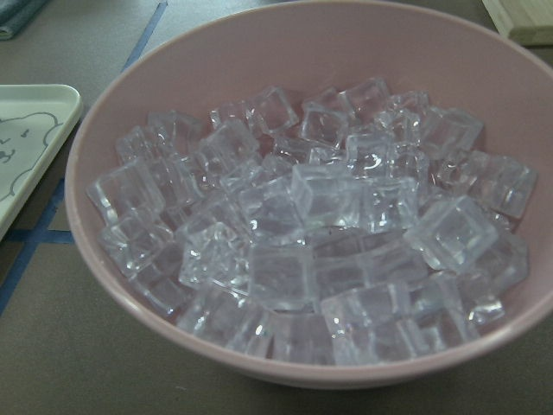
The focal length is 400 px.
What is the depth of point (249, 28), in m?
0.225
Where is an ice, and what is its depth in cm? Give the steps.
Pixel: (281, 271)
Edge pixels: (250, 277), (311, 278)
Apparent size = √((311 − 250)² + (278 − 277)²) = 61 px
True size ≈ 2.3 cm
Distance = focal length × true size ÷ apparent size = 400 × 2.3 ÷ 61 = 15.1 cm
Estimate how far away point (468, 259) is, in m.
0.151
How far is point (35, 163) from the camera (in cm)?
29.9
